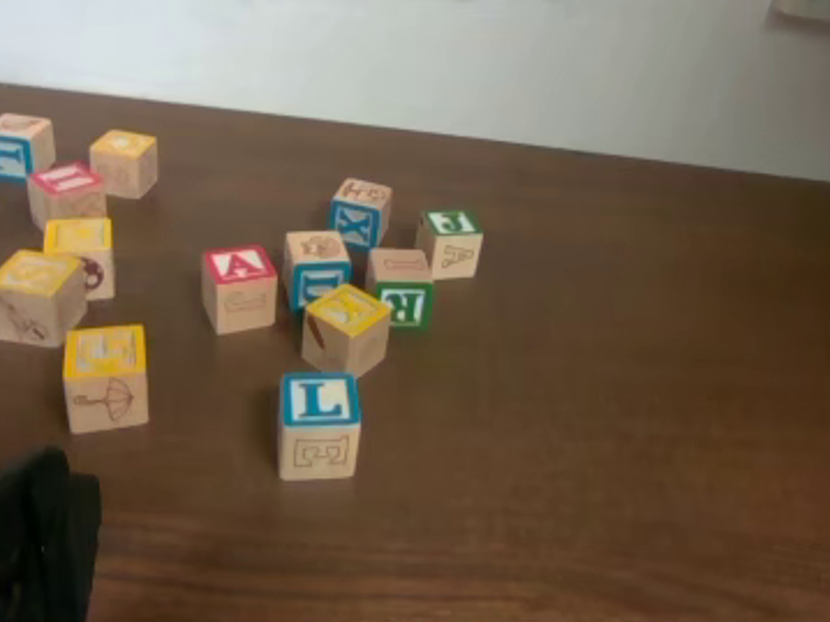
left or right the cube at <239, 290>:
left
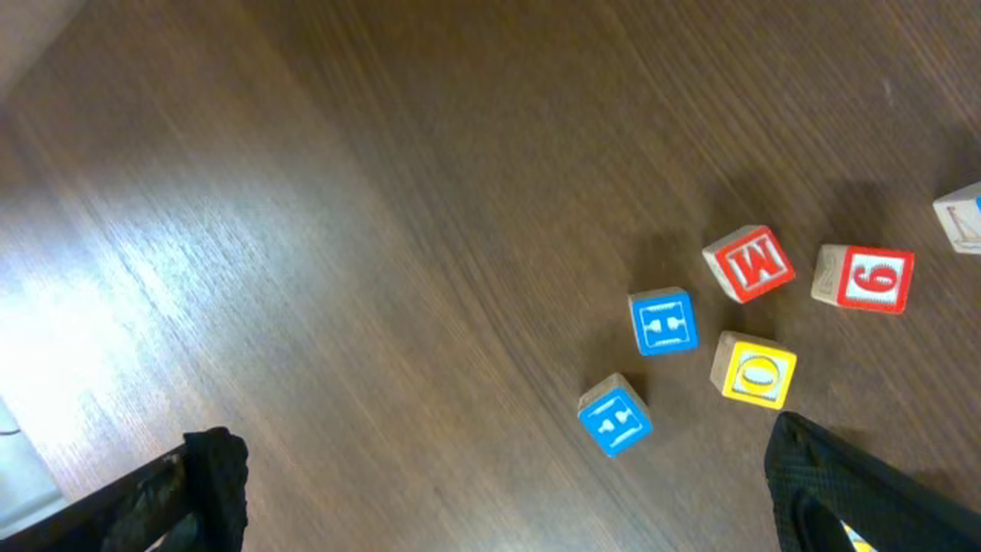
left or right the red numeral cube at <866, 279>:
right
